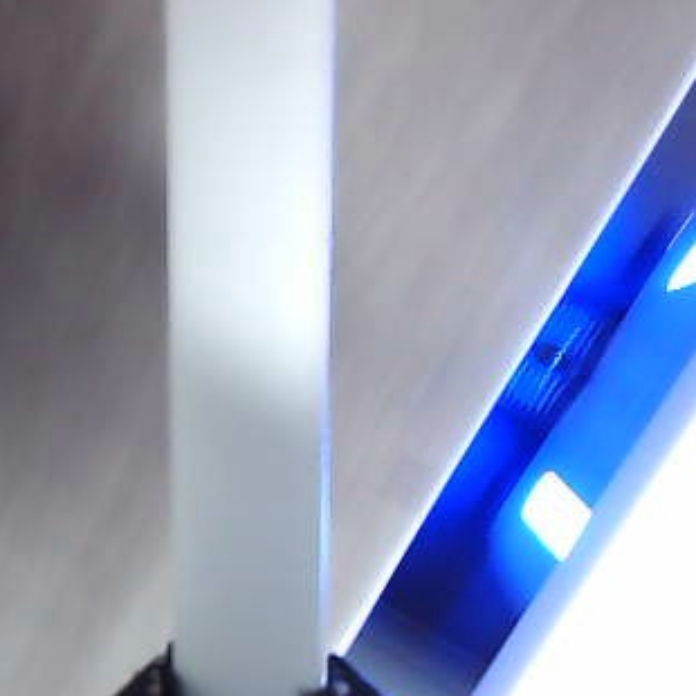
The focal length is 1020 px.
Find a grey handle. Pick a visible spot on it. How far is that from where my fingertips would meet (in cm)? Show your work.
Where the fingertips would meet: at (247, 689), depth ~ 13.3 cm
Grey handle: at (248, 394), depth ~ 10.8 cm
Forward = object depth - fingertip depth = 10.8 - 13.3 = -2.5 cm
Right of the fingertips ~ 0.0 cm
Down from the fingertips ~ -3.6 cm
Distance = sqrt(forward**2 + right**2 + down**2) = sqrt((-2.5)**2 + 0.0**2 + (-3.6)**2) = 4.4 cm
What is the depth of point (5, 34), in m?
0.221
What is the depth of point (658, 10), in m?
0.217
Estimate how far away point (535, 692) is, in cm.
25.3
